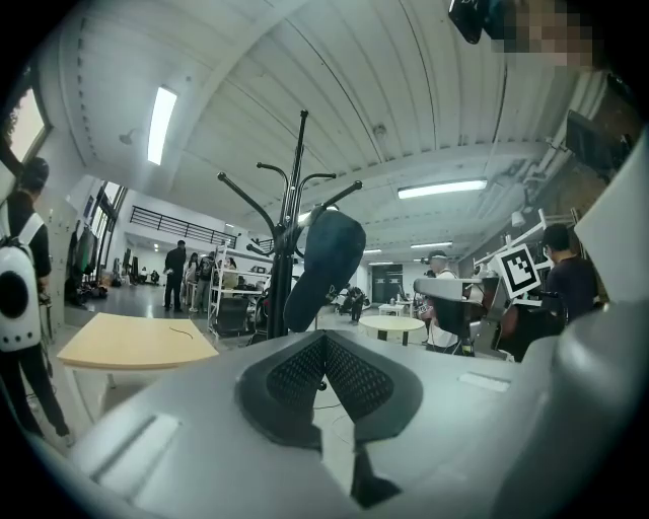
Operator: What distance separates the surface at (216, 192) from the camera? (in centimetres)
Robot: Around 234.2cm
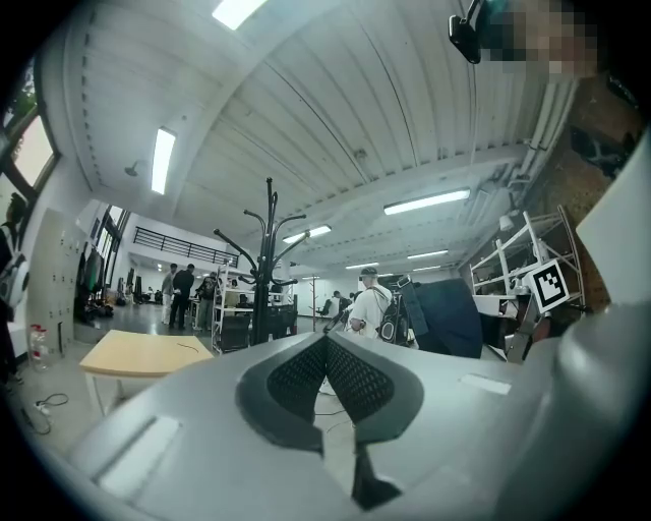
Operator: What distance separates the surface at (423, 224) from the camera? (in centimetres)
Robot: Around 293.6cm
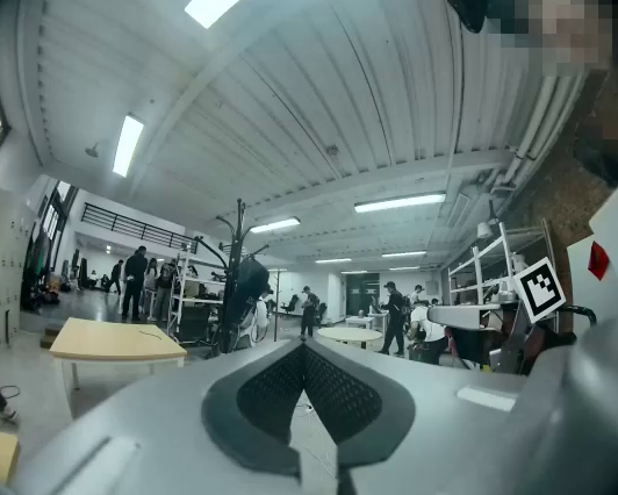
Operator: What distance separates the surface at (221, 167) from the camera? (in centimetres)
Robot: Around 205.2cm
